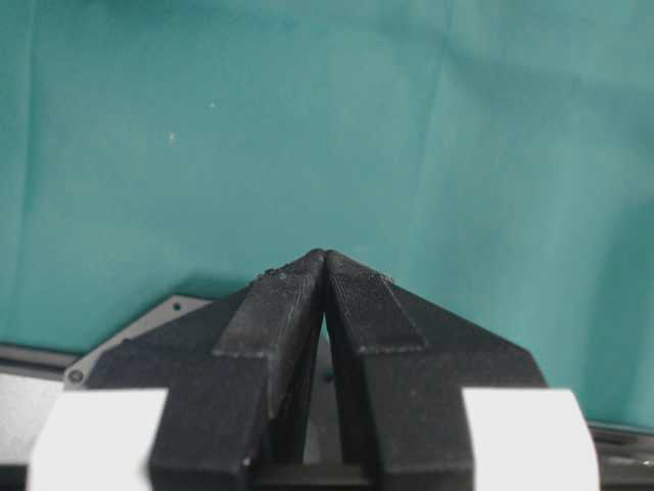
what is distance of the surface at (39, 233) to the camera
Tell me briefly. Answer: Estimated at 408 mm.
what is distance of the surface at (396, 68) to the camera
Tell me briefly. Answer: Estimated at 406 mm.
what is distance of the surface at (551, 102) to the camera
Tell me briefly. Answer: Estimated at 419 mm.
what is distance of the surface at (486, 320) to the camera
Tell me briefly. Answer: Estimated at 447 mm.
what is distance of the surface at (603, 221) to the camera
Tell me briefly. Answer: Estimated at 440 mm.
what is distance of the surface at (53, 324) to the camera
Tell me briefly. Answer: Estimated at 421 mm.
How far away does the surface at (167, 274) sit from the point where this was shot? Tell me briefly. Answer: The camera is 421 mm from the surface at (167, 274).
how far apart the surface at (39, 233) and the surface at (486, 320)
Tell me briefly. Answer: roughly 300 mm
